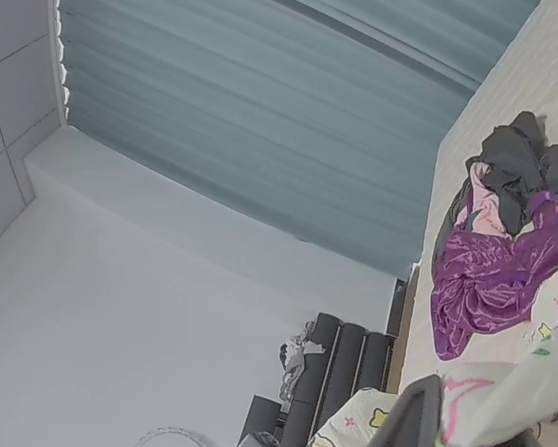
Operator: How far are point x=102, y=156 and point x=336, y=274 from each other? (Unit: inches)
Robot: About 75.6 inches
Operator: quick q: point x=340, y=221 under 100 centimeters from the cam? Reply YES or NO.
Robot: NO
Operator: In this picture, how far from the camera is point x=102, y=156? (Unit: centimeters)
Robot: About 285.1 centimeters
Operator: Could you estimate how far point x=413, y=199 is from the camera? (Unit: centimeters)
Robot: About 215.3 centimeters
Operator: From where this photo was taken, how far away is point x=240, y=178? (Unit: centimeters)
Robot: About 256.4 centimeters
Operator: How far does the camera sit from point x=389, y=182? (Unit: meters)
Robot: About 2.127 meters
